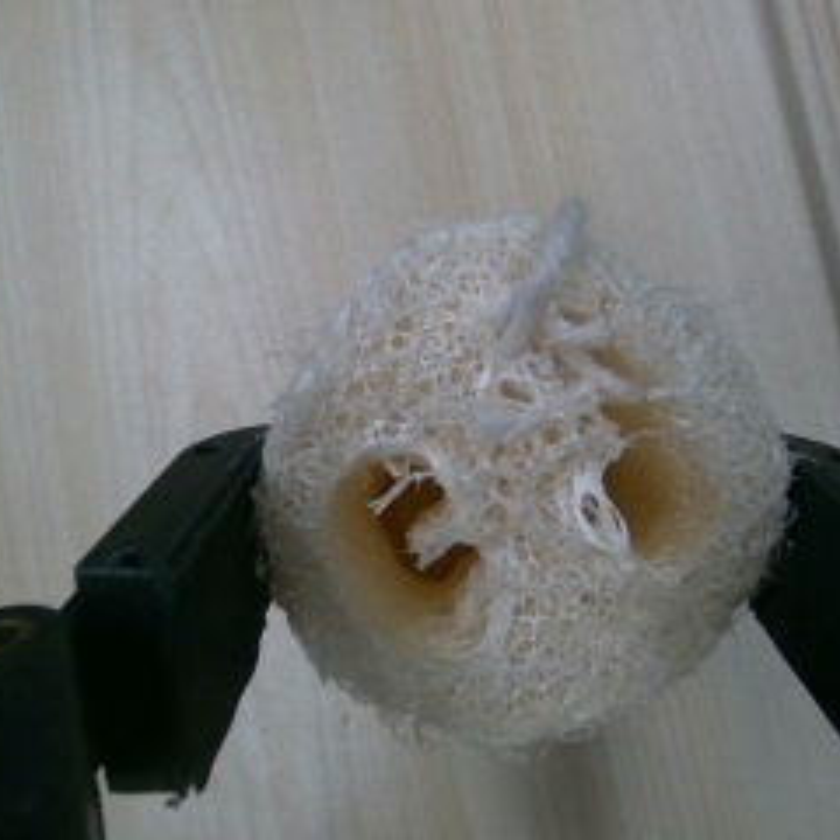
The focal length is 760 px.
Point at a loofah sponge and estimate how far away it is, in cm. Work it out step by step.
Position in the image: (523, 505)
Edges: (347, 685), (681, 294)
Apparent size = sqrt((681 - 347)^2 + (685 - 294)^2) = 514 px
Real size: about 5.6 cm
Distance = focal length * real size / apparent size = 760 * 5.6 / 514 = 8.3 cm
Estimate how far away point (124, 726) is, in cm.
7.0
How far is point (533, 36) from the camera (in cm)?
17.0
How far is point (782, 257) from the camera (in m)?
0.16
